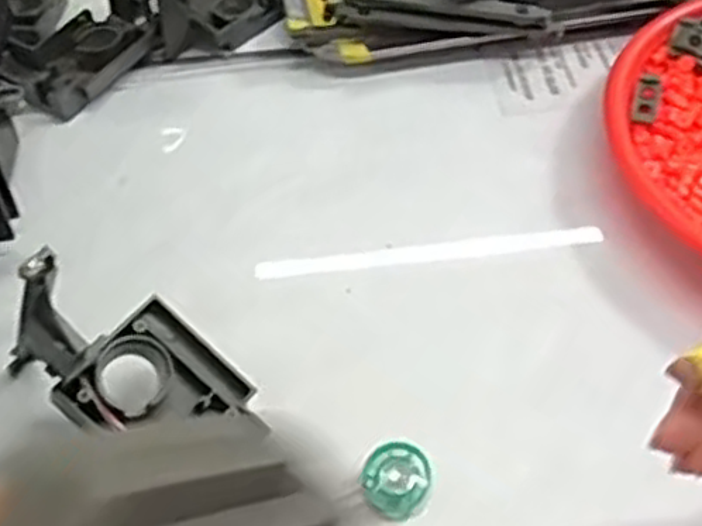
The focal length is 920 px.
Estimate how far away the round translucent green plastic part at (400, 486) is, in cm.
38.4
